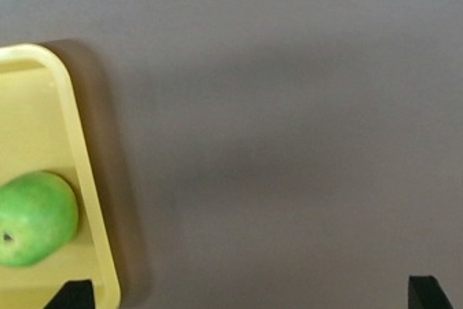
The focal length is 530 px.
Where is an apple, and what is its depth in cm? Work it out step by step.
Location: (26, 219)
Endpoints: (7, 183), (47, 256)
Span in pixels = sqrt((47 - 7)^2 + (256 - 183)^2) = 83 px
Real span: about 7.1 cm
Distance from the camera = focal length * real span / span in pixels = 530 * 7.1 / 83 = 45.3 cm
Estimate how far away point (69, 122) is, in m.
0.445
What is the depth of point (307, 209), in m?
0.460
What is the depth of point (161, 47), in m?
0.449
